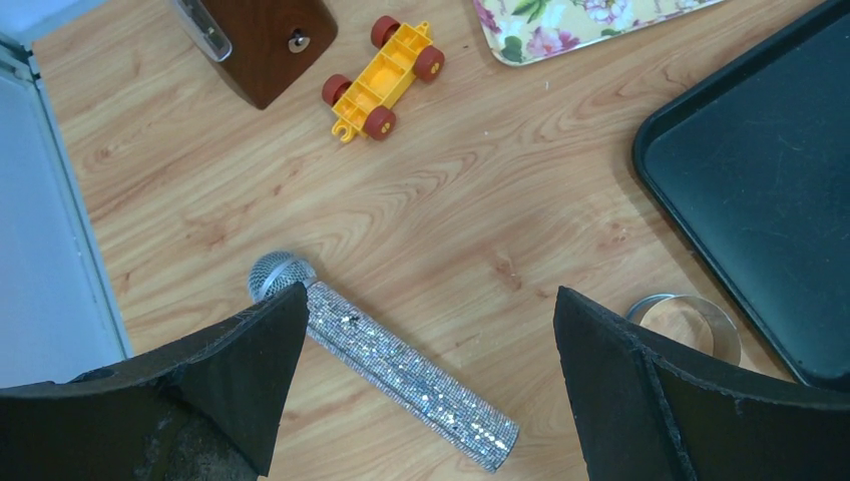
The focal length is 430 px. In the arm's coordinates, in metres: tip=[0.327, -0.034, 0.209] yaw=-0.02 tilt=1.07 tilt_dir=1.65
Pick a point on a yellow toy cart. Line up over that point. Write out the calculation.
Yellow toy cart: at (408, 60)
Going straight down, the gripper lands at: (470, 309)
Gap right in the picture ≈ -0.048 m
Gap up in the picture ≈ 0.202 m
Picture right, in the arm's axes = (cos(yaw), sin(yaw)) = (cos(-0.02), sin(-0.02)) = (1.000, -0.020)
Picture up, in the arm's axes = (-sin(yaw), cos(yaw)) = (0.020, 1.000)
Move = gap right · picture right + gap up · picture up = -0.048 · (1.000, -0.020) + 0.202 · (0.020, 1.000) = (-0.044, 0.203) m
Target = tip + move = (0.327, -0.034) + (-0.044, 0.203) = (0.283, 0.169) m
Length of the move = √((-0.044)² + 0.203²) = 0.208 m
Lined up before moving (within 0.02 m)? 0.208 ≥ 0.02, so no
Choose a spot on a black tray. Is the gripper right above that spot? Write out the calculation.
Black tray: at (742, 149)
Going straight down, the gripper lands at: (470, 309)
Gap right in the picture ≈ 0.210 m
Gap up in the picture ≈ 0.123 m
Picture right, in the arm's axes = (cos(yaw), sin(yaw)) = (cos(-0.02), sin(-0.02)) = (1.000, -0.020)
Picture up, in the arm's axes = (-sin(yaw), cos(yaw)) = (0.020, 1.000)
Move = gap right · picture right + gap up · picture up = 0.210 · (1.000, -0.020) + 0.123 · (0.020, 1.000) = (0.212, 0.119) m
Target = tip + move = (0.327, -0.034) + (0.212, 0.119) = (0.539, 0.085) m
Length of the move = √(0.212² + 0.119²) = 0.243 m
Lined up (within 0.02 m)? 0.243 ≥ 0.02, so no
